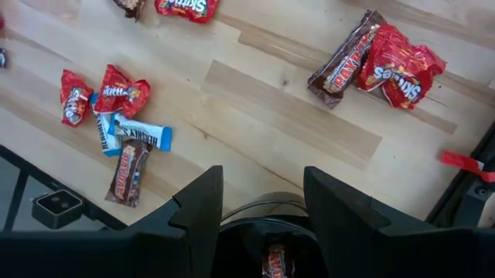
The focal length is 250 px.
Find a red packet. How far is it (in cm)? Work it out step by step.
Position in the image: (76, 92)
Edge pixels: (72, 126), (77, 76)
Span in pixels = √((77 - 72)² + (126 - 76)²) = 50 px
Actual span ≈ 7.2 cm
Depth = focal length · actual span / span in pixels = 250 · 7.2 / 50 = 36.0 cm
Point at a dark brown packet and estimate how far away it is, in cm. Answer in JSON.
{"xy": [329, 82], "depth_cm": 26.6}
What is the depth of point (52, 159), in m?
0.40
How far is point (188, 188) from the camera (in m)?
0.08
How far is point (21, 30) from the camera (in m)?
0.38
